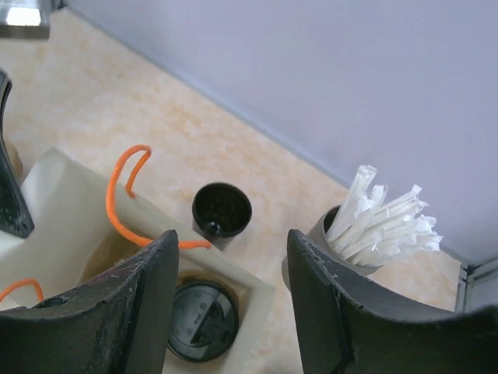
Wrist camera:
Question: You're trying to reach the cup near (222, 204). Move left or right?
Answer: left

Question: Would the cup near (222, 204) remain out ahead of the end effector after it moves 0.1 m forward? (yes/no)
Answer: yes

